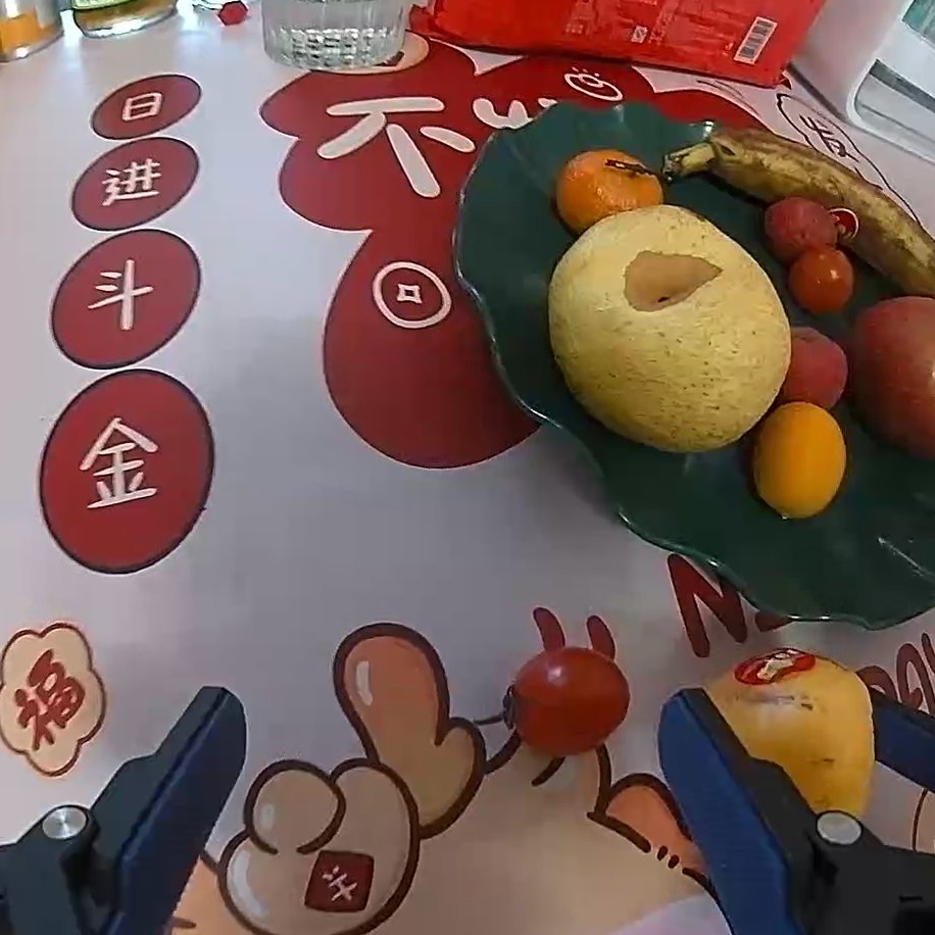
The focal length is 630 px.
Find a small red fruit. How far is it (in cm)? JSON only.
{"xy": [570, 695], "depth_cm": 13.7}
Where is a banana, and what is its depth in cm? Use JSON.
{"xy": [768, 165], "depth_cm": 21.8}
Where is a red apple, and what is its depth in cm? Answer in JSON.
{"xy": [921, 363], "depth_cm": 16.7}
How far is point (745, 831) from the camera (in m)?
0.08
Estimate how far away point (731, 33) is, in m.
0.28
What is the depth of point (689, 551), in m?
0.15
